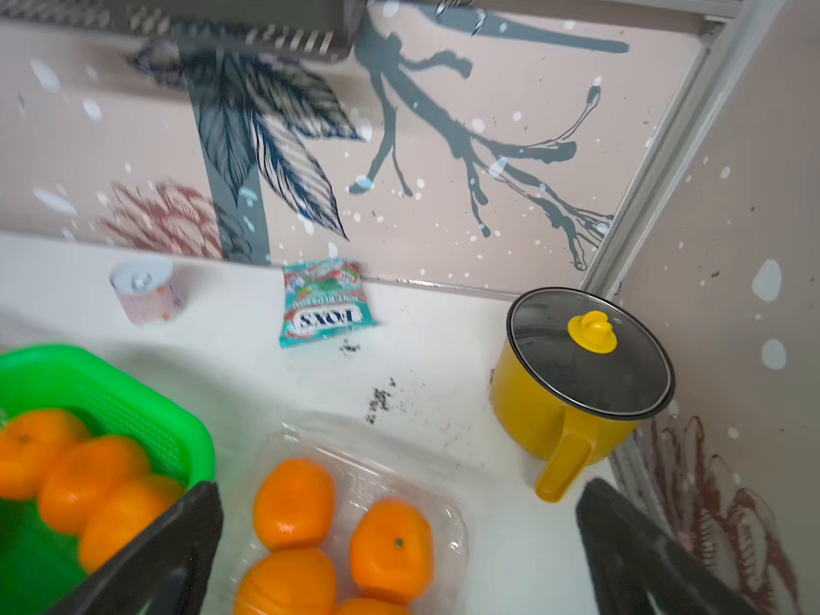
**The lid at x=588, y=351 would end up on which side, right or left, if the picture were turned through 180°?**
left

**If the robot pushed the orange at x=292, y=514 sideways toward the lid, would it push to the right or left, as seen by the camera?**
right

**Which image half, right or left, should the arm drop a lid in so it shares a side with the part of the green tray at x=72, y=385?**
left

**After rotating the image 180 degrees, would the orange at x=292, y=514 be shown higher than the lid?**
yes

**Want the green tray at x=72, y=385 farther from the image centre? Push it from which side, left or right?**
right

